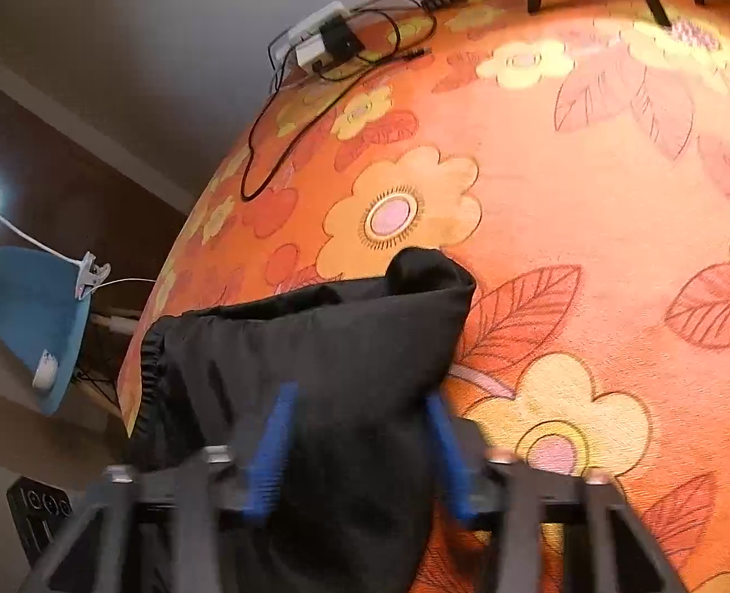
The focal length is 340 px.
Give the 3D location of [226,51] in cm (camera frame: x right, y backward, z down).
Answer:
(-27.5, -52.1, -50.2)

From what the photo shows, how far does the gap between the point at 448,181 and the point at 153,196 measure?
5.278 ft

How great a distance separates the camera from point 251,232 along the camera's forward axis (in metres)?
0.278

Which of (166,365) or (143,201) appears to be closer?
(166,365)

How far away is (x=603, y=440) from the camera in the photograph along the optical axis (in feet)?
0.269

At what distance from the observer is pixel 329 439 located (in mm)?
110

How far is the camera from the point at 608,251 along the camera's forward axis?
0.106 meters

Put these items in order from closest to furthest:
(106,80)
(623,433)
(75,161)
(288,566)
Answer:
(623,433) < (288,566) < (106,80) < (75,161)

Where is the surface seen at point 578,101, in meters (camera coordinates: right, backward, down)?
(0.118, -0.138, -0.107)

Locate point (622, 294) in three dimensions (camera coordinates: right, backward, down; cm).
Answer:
(9.2, -9.7, -0.1)

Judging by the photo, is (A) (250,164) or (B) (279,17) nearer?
(A) (250,164)

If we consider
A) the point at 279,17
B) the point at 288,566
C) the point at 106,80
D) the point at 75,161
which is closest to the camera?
the point at 288,566

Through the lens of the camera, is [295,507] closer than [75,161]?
Yes

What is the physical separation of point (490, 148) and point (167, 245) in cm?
161.2

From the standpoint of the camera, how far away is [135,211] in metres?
1.273

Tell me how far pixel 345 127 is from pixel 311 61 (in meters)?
0.198

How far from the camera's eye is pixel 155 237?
136.8 centimetres

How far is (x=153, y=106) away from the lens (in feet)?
2.570

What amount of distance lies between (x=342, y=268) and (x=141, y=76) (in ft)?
3.101

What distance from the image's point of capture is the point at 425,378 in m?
0.107

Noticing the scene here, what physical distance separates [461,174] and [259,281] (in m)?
0.152

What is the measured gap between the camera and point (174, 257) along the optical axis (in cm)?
41.0

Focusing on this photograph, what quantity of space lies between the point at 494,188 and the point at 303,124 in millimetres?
254
